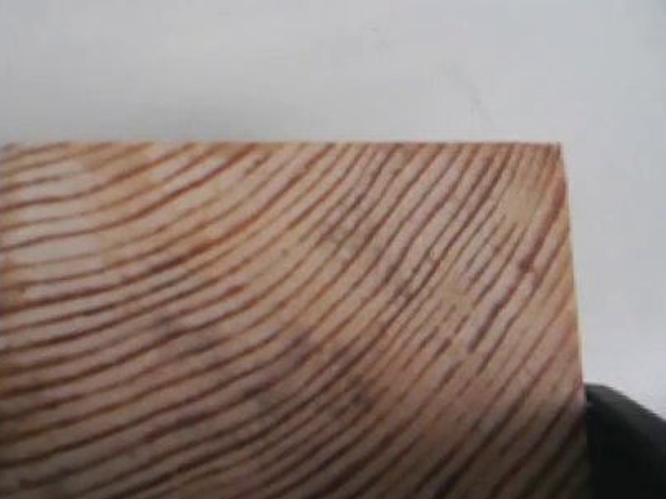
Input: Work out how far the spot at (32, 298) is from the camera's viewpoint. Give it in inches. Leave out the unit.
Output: 3.8
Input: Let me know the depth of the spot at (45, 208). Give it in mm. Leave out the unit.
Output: 99
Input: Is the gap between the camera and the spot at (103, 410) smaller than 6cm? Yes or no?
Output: no
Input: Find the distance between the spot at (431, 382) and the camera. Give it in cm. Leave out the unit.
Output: 10.3
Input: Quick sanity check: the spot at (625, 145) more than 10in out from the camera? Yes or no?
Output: no
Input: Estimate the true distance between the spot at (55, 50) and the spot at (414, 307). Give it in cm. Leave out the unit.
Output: 12.6
